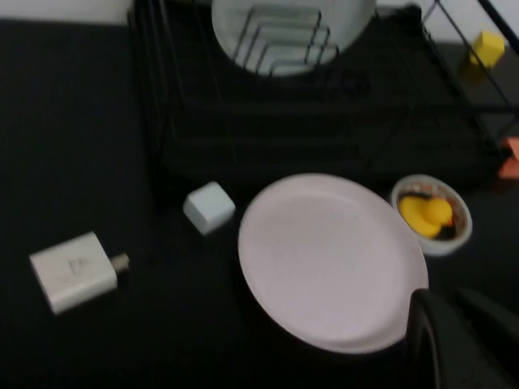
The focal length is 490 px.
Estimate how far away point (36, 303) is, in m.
0.395
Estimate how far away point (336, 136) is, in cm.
58.2
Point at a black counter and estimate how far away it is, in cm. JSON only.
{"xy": [73, 146], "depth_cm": 49.9}
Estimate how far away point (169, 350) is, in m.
0.398
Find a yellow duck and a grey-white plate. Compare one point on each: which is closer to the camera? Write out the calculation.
Yellow duck: at (425, 214), depth ≈ 51.0 cm
Grey-white plate: at (293, 32), depth ≈ 57.6 cm
Compare the depths: 51.0 < 57.6
Closer: yellow duck
